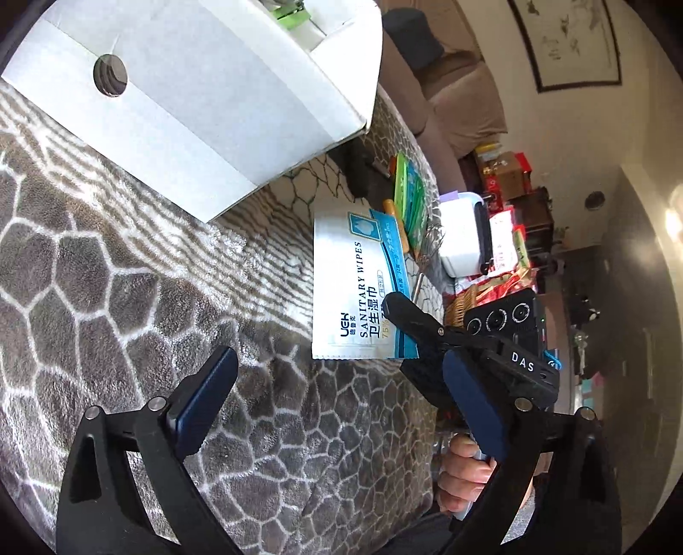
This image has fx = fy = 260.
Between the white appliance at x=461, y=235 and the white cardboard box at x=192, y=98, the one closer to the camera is the white cardboard box.
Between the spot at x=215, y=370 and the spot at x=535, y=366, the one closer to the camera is the spot at x=215, y=370.
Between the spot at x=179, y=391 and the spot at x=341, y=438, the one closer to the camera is the spot at x=179, y=391.
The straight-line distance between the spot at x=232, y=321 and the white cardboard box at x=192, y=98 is 115 millimetres.
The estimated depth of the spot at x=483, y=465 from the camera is 130 millimetres.
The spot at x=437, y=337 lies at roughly 149 millimetres from the camera.
